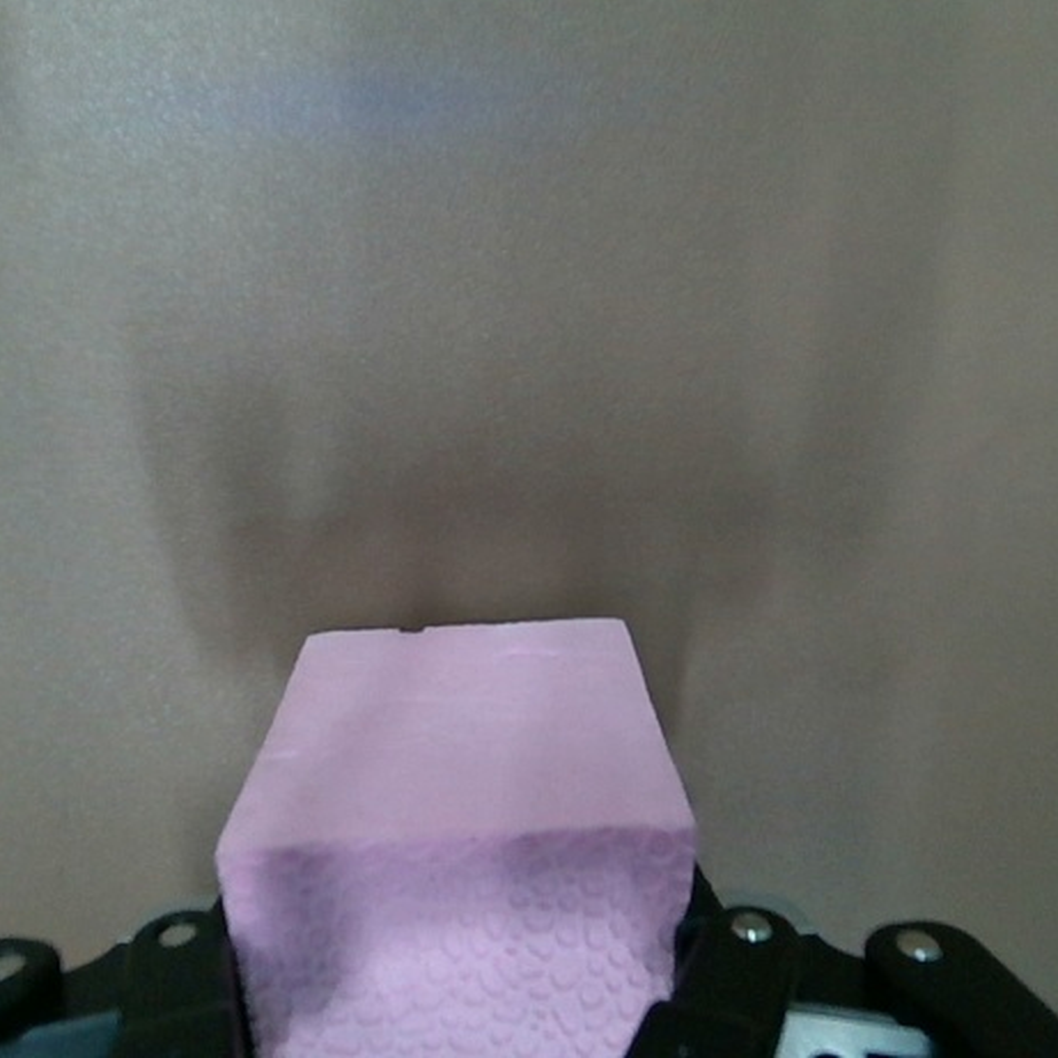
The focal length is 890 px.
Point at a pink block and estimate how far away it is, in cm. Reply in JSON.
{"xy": [455, 857], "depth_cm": 11.2}
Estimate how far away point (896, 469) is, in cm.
17.8
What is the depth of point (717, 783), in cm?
18.9
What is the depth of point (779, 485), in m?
0.17
